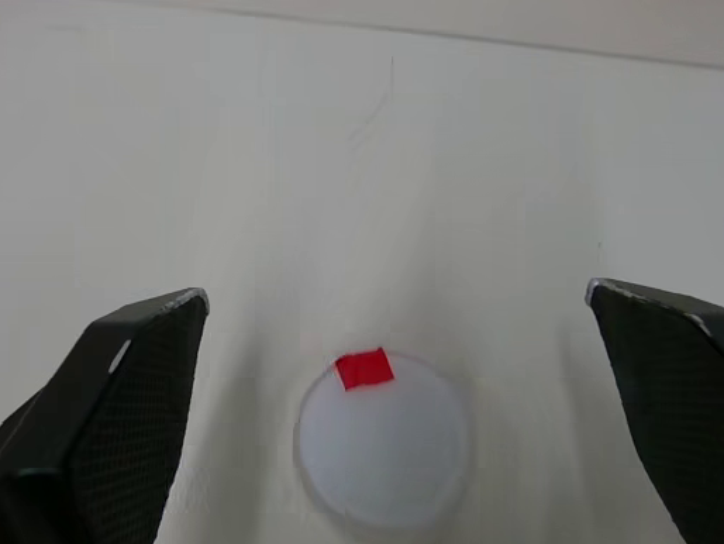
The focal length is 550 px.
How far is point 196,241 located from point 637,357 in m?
0.101

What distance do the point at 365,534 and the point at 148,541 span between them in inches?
1.55

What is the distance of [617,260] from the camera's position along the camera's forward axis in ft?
0.455

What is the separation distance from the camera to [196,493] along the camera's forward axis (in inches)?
4.04

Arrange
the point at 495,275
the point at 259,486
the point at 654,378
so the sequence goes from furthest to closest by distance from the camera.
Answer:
the point at 495,275 > the point at 259,486 > the point at 654,378

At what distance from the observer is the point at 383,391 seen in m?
0.111

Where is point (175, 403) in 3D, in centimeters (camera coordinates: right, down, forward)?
(-3.0, 2.1, 8.9)

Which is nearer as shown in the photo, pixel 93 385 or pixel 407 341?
pixel 93 385

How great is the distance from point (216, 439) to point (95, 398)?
0.167ft

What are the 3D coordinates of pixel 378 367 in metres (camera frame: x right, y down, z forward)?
(0.003, 0.019, 0.113)

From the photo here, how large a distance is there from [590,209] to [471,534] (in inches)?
3.57

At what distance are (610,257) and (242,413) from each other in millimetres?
96

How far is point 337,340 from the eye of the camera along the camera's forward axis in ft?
0.401

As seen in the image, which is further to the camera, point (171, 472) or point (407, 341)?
point (407, 341)

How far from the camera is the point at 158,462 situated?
8.0 cm

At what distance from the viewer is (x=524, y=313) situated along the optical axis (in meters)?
0.128

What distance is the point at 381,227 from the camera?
5.68 inches

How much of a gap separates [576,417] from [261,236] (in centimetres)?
8.4

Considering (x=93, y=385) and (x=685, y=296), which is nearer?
(x=93, y=385)

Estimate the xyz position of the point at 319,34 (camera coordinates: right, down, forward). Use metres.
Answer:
(-0.015, -0.083, 0.192)

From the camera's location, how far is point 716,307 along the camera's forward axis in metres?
0.077

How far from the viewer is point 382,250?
14.0 cm

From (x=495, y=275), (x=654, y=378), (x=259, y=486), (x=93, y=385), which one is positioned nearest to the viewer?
(x=93, y=385)
